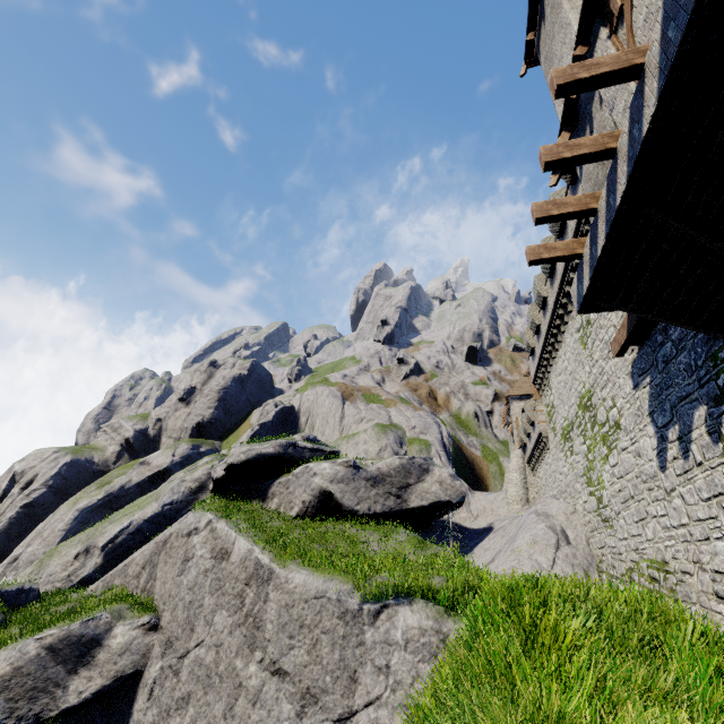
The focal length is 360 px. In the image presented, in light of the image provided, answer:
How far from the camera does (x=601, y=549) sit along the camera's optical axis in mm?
17484

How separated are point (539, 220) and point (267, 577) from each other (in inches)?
756

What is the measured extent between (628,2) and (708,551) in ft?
43.6

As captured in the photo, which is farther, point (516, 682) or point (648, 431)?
point (648, 431)

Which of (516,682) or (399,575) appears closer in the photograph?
(516,682)

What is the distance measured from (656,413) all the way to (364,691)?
14.0 meters

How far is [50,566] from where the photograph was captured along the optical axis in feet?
95.3

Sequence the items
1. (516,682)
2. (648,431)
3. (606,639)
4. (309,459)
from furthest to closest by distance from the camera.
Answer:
1. (309,459)
2. (648,431)
3. (606,639)
4. (516,682)

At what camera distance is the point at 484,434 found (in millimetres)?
58250

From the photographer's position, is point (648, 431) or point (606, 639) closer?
point (606, 639)

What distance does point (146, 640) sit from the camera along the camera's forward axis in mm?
20984

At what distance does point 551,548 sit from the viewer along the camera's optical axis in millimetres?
19328

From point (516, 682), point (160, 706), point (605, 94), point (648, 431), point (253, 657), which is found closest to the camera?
point (516, 682)

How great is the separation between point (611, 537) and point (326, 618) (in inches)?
508

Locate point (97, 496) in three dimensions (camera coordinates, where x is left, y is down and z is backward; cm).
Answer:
(3457, 1754, -4738)

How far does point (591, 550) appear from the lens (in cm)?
1891

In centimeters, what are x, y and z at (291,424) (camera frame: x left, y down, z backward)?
(1049, 931, -5369)

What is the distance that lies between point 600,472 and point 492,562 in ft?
36.1

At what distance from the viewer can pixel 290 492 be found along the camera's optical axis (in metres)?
25.8

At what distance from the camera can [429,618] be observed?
1364cm

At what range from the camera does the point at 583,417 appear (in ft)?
61.6

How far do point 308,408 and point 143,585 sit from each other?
32983mm

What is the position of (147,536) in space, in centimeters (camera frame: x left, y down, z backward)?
(1962, 1599, -3312)
